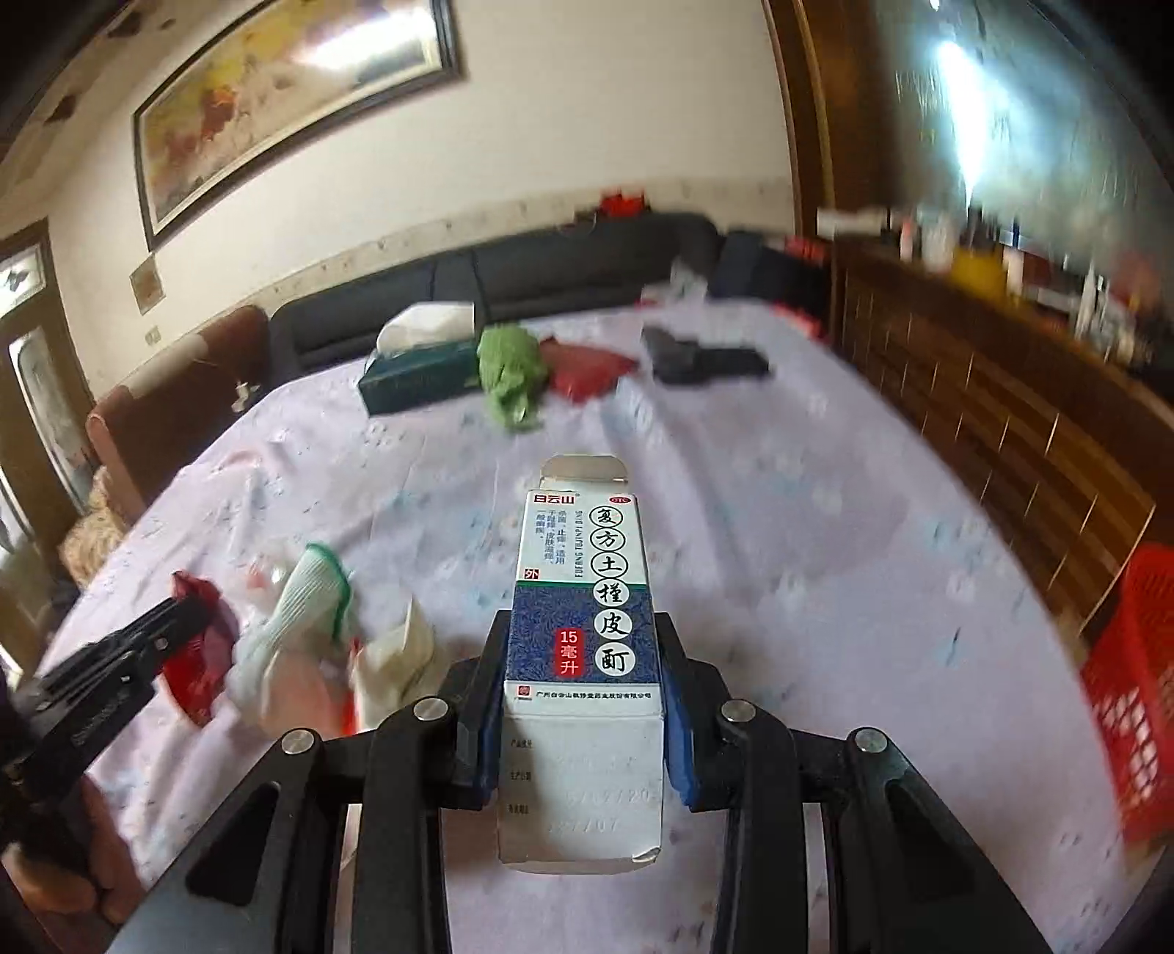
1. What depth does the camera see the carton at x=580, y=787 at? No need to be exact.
8 centimeters.
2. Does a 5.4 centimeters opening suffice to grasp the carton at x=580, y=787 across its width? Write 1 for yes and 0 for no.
1
